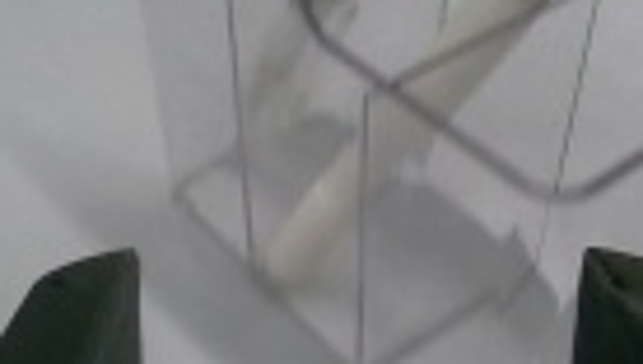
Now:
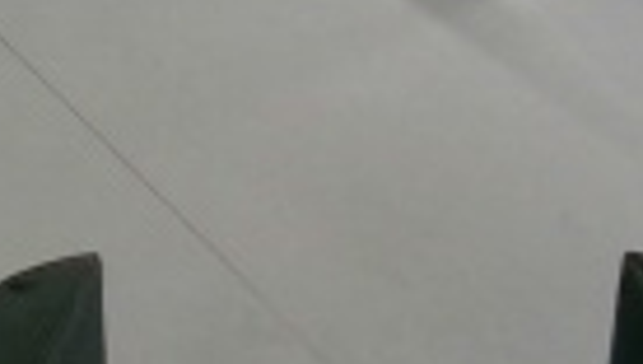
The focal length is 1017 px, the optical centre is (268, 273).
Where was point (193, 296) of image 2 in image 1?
out of view
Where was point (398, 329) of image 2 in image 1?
out of view
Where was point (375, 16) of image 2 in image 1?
out of view
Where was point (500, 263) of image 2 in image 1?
out of view
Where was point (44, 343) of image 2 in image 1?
on the gripper
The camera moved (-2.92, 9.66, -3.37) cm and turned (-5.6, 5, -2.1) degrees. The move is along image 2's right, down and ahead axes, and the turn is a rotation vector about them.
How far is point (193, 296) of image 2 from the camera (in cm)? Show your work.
Match in image 1: out of view, so can't triangulate
Depth ≈ 18.5 cm
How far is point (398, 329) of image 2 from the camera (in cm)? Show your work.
Match in image 1: out of view, so can't triangulate
Depth ≈ 18.3 cm
